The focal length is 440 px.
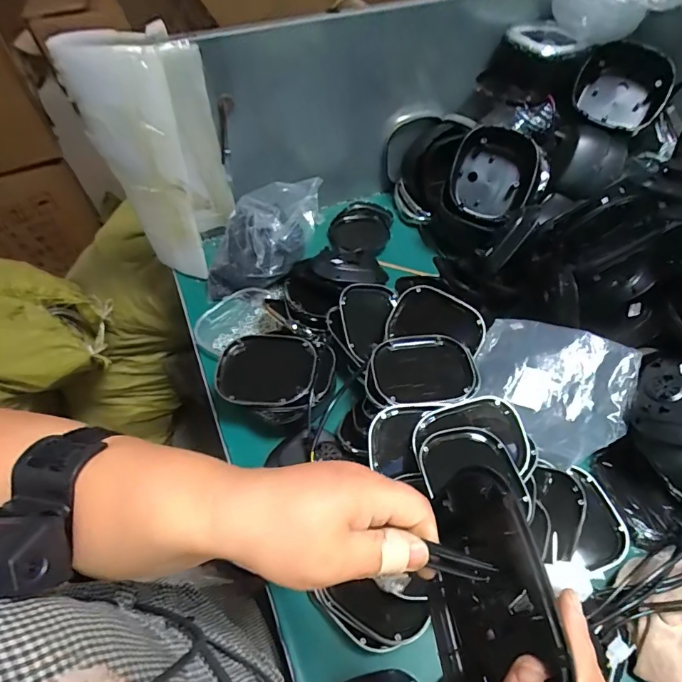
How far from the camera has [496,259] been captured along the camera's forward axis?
70.4cm

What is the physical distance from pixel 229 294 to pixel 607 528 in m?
0.720

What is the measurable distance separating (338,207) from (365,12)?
34.1 centimetres

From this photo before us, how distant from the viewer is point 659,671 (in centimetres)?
42.3

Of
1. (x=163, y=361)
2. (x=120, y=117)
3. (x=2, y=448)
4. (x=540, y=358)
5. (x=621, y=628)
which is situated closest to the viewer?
(x=2, y=448)

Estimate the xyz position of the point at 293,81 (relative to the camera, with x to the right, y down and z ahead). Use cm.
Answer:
(-7.3, -43.2, 80.6)

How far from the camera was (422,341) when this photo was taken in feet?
2.129

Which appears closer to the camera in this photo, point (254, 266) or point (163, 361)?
point (254, 266)

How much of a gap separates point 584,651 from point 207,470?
218mm

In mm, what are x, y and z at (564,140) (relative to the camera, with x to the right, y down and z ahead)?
(402, -353, 789)

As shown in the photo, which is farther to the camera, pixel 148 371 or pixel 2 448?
pixel 148 371

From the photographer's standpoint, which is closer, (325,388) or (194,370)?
(325,388)

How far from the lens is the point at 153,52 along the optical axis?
705 millimetres

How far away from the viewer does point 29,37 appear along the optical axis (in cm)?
221.1

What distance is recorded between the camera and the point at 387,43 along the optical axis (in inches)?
31.46

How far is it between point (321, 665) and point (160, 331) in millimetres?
941

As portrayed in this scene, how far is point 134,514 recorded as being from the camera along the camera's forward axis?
0.794 feet

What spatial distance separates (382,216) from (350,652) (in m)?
0.805

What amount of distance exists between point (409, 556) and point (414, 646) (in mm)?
331

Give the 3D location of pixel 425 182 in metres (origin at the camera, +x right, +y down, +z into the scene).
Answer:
(0.179, -0.319, 0.930)

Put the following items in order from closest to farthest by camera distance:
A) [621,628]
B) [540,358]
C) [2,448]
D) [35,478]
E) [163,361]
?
[35,478], [2,448], [621,628], [540,358], [163,361]

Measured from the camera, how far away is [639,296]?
0.585 meters

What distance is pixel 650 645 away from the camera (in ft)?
1.427
